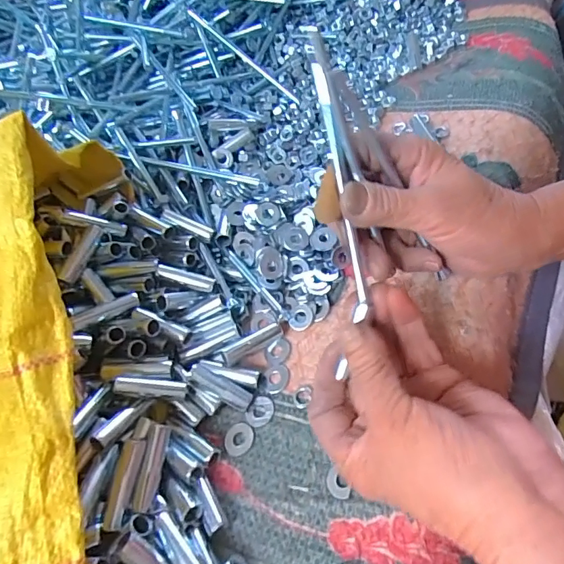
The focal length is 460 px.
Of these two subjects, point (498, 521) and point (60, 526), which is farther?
point (60, 526)

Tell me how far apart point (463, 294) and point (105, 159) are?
28.4cm

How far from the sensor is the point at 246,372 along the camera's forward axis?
12.63 inches

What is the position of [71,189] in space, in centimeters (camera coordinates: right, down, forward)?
(-16.3, -7.7, 38.4)

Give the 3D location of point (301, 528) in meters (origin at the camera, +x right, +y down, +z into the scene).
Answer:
(0.014, 0.130, 0.274)

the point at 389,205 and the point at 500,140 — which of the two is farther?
the point at 500,140

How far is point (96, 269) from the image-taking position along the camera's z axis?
34.7 cm

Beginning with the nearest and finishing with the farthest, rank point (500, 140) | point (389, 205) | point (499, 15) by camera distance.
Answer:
point (389, 205)
point (500, 140)
point (499, 15)

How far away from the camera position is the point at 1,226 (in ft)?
0.89

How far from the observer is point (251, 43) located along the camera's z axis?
17.40 inches

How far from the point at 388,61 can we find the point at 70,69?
0.31m

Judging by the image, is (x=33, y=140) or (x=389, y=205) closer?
(x=389, y=205)

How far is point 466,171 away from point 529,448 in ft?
0.45

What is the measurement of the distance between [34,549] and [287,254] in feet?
0.68

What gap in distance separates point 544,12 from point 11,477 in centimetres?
54.4

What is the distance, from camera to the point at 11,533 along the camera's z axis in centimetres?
24.0

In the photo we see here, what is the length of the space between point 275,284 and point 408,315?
123mm

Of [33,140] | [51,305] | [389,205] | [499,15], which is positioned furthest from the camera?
[499,15]

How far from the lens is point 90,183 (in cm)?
38.4

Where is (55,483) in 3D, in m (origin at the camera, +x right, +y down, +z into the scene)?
(-0.098, 0.087, 0.237)

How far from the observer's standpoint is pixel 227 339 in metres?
0.33

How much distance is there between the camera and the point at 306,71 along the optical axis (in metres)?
0.44

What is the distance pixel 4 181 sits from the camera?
27.4 centimetres
